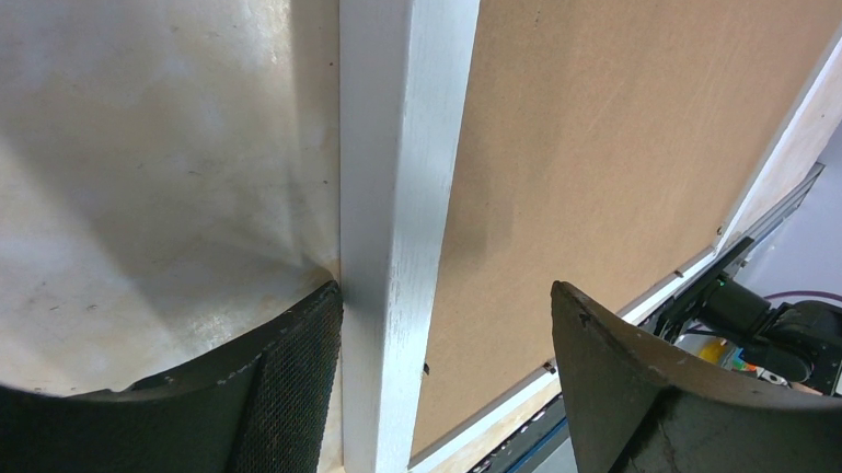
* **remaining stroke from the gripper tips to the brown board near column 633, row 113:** 3.3 in
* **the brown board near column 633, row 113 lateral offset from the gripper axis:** 3.0 in to the right
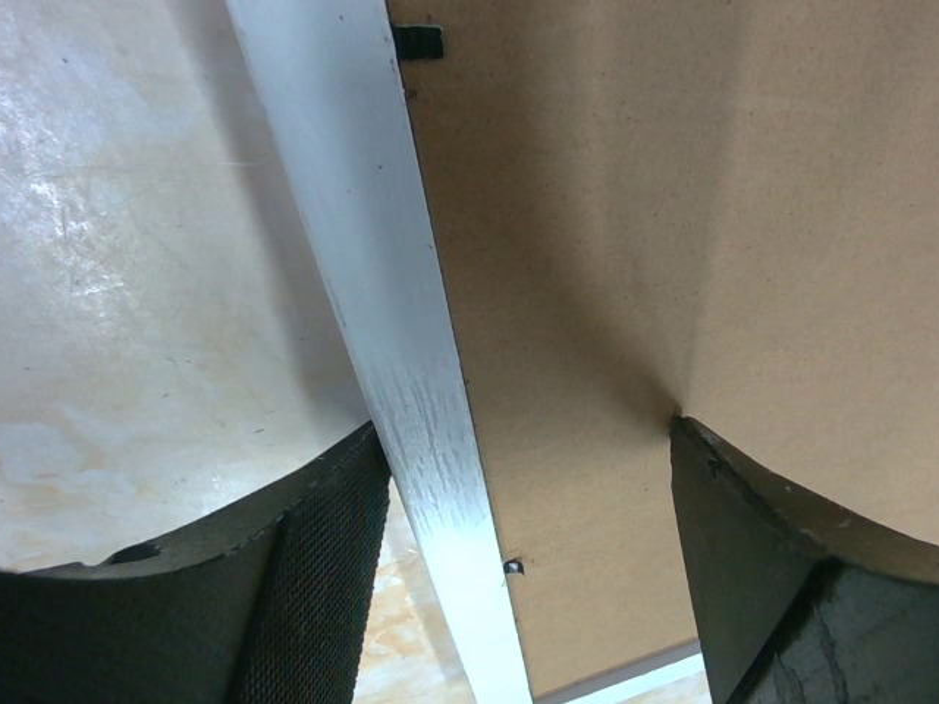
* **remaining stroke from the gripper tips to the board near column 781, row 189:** 0.9 in
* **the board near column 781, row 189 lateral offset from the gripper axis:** 1.9 in to the right
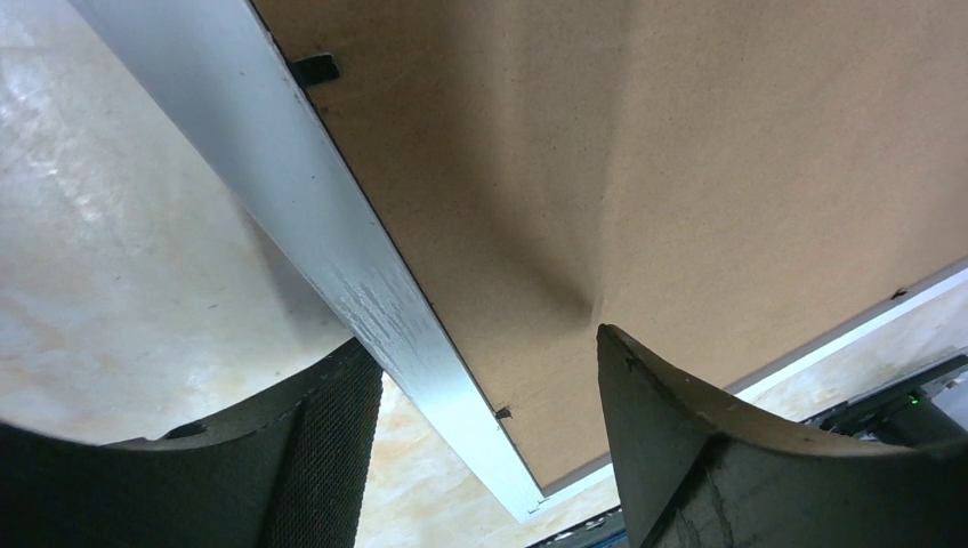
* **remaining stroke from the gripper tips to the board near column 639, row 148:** 0.8 in
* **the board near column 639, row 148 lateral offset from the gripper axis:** 1.4 in to the right
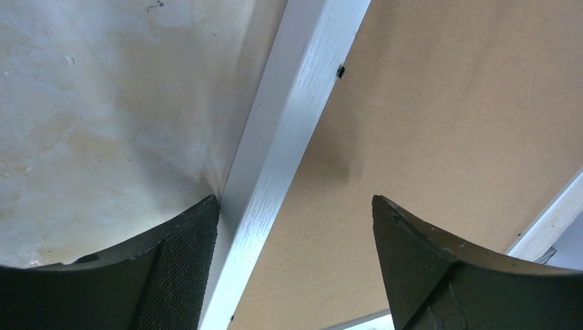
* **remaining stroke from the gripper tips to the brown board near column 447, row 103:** 2.5 in
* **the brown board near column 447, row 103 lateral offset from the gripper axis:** 3.6 in to the right
